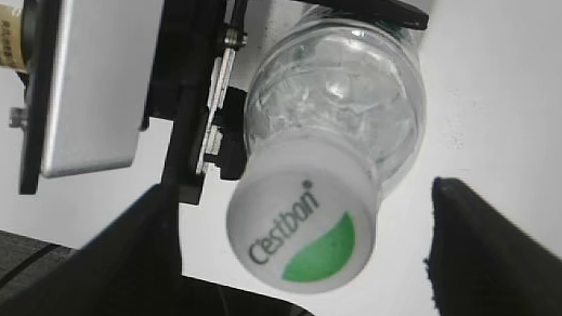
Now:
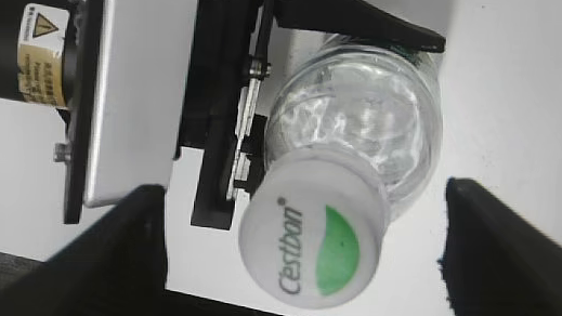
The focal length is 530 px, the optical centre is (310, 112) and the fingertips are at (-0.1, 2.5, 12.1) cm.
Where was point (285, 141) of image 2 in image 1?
[270, 118]
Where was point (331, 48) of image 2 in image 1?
[314, 21]
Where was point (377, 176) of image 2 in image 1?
[368, 157]
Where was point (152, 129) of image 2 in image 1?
[117, 97]
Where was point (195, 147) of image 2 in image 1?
[164, 118]
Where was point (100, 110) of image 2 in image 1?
[60, 73]
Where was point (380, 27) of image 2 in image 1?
[363, 1]
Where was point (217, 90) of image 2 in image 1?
[189, 58]
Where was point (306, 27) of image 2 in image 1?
out of view
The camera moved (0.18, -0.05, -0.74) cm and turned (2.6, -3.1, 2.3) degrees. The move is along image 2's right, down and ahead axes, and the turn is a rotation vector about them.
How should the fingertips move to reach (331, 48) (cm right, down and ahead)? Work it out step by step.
Match in image 1: (314, 21)
Lens distortion: small
Corrected for the turn = (314, 21) rotated by (-2.6, 3.1, -2.3) degrees = (339, 45)
Parallax in x = 339 − 331 = 8 px, too small to triangulate
Estimated depth ≈ 19.9 cm
Right of the camera = (x − centre x) × depth / focal length = (331 − 310) × 19.9 / 530 = 0.8 cm
Down from the camera = (y − centre y) × depth / focal length = (48 − 112) × 19.9 / 530 = -2.4 cm
From the fingertips = (right, down, depth) − fingertips = (0.8, -2.4, 19.9) − (-0.1, 2.5, 12.1) = (0.9, -4.9, 7.8) cm
Is that point where the fingertips would close? no
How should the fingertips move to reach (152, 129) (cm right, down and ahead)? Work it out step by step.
Match in image 1: (117, 97)
Lens distortion: small
Corrected for the turn = (117, 97) rotated by (-2.6, 3.1, -2.3) degrees = (149, 128)
Parallax in x = 149 − 152 = -3 px, too small to triangulate
Estimated depth ≈ 14.1 cm
Right of the camera = (x − centre x) × depth / focal length = (152 − 310) × 14.1 / 530 = -4.2 cm
Down from the camera = (y − centre y) × depth / focal length = (129 − 112) × 14.1 / 530 = 0.5 cm
From the fingertips = (right, down, depth) − fingertips = (-4.2, 0.5, 14.1) − (-0.1, 2.5, 12.1) = (-4.1, -2.0, 2.0) cm
Is that point where the fingertips would close? no
